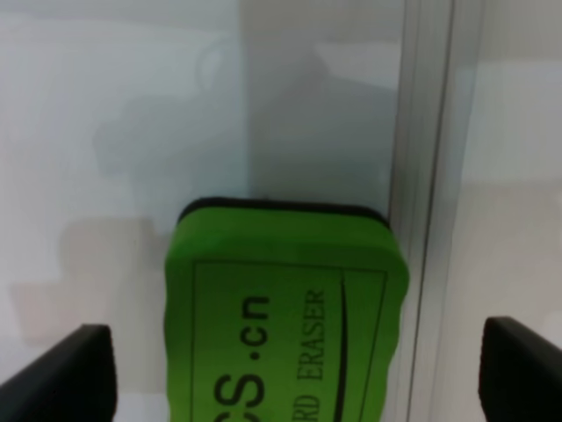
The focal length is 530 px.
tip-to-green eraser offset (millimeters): left: 1, up: 7 and forward: 12
